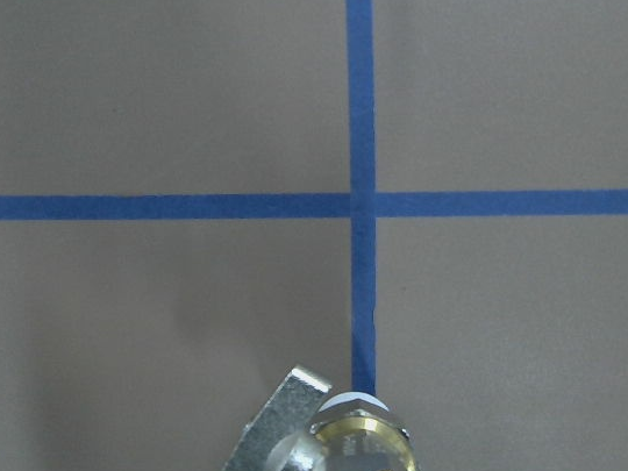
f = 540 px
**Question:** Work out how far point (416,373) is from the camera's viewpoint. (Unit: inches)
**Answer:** The camera is 8.8 in from point (416,373).

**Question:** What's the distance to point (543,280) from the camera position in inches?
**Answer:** I'd say 8.5 in.

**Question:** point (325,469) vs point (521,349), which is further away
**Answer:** It would be point (521,349).

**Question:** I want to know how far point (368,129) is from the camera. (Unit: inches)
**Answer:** About 8.4 in from the camera.

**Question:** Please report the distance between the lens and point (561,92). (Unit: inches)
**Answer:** Depth: 8.1 in.

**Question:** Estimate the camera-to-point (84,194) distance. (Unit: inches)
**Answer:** Somewhere near 8.8 in.

